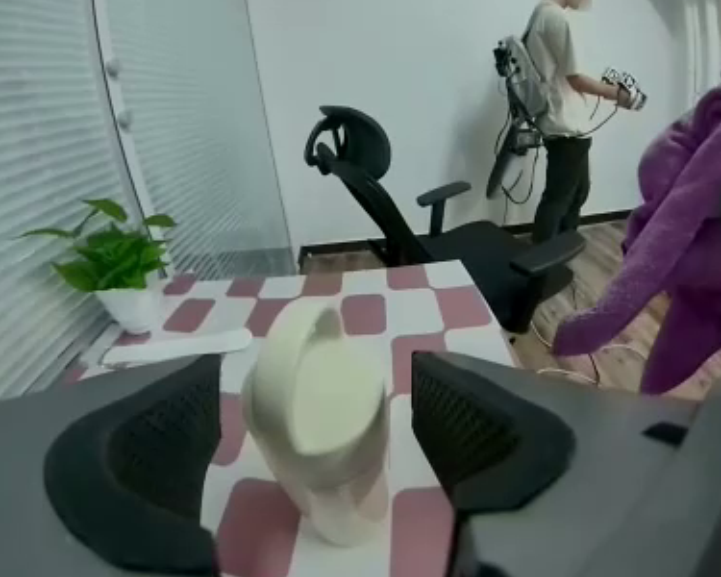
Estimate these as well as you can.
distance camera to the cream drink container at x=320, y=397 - 89 millimetres
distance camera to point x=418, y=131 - 1506 millimetres
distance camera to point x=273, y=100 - 1295 millimetres
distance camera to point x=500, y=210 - 1874 millimetres
